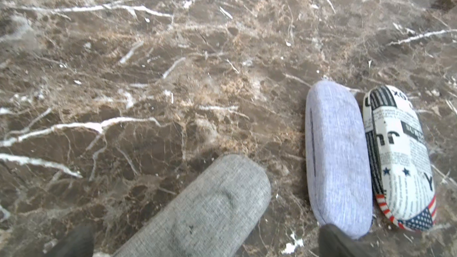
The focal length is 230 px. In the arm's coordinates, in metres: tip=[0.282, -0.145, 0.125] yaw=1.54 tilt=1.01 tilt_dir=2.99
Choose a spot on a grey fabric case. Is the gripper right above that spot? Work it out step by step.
Grey fabric case: pixel (189, 233)
Spot straight below the gripper: (181, 243)
Error right in the picture ≈ 0.006 m
Error up in the picture ≈ 0.006 m
Picture right, in the arm's axes = (cos(yaw), sin(yaw)) = (cos(1.54), sin(1.54)) = (0.031, 1.000)
Picture up, in the arm's axes = (-sin(yaw), cos(yaw)) = (-1.000, 0.031)
Move = error right × picture right + error up × picture up = 0.006 × (0.031, 1.000) + 0.006 × (-1.000, 0.031) = (-0.006, 0.006) m
Target = tip + move = (0.282, -0.145) + (-0.006, 0.006) = (0.276, -0.139) m
Distance to move = √((-0.006)² + 0.006²) = 0.008 m
Lined up (within 0.02 m)? 0.008 < 0.02, so yes
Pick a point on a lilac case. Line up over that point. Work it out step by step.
Lilac case: pixel (336, 153)
Spot straight below the gripper: (181, 243)
Error right in the picture ≈ 0.147 m
Error up in the picture ≈ 0.072 m
Picture right, in the arm's axes = (cos(yaw), sin(yaw)) = (cos(1.54), sin(1.54)) = (0.031, 1.000)
Picture up, in the arm's axes = (-sin(yaw), cos(yaw)) = (-1.000, 0.031)
Move = error right × picture right + error up × picture up = 0.147 × (0.031, 1.000) + 0.072 × (-1.000, 0.031) = (-0.067, 0.149) m
Target = tip + move = (0.282, -0.145) + (-0.067, 0.149) = (0.215, 0.004) m
Distance to move = √((-0.067)² + 0.149²) = 0.163 m
Already lined up (within 0.02 m)? 0.163 ≥ 0.02, so no
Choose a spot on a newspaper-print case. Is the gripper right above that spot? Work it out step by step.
Newspaper-print case: pixel (395, 153)
Spot straight below the gripper: (181, 243)
Error right in the picture ≈ 0.222 m
Error up in the picture ≈ 0.078 m
Picture right, in the arm's axes = (cos(yaw), sin(yaw)) = (cos(1.54), sin(1.54)) = (0.031, 1.000)
Picture up, in the arm's axes = (-sin(yaw), cos(yaw)) = (-1.000, 0.031)
Move = error right × picture right + error up × picture up = 0.222 × (0.031, 1.000) + 0.078 × (-1.000, 0.031) = (-0.071, 0.224) m
Target = tip + move = (0.282, -0.145) + (-0.071, 0.224) = (0.211, 0.079) m
Distance to move = √((-0.071)² + 0.224²) = 0.235 m
Lined up (within 0.02 m)? 0.235 ≥ 0.02, so no
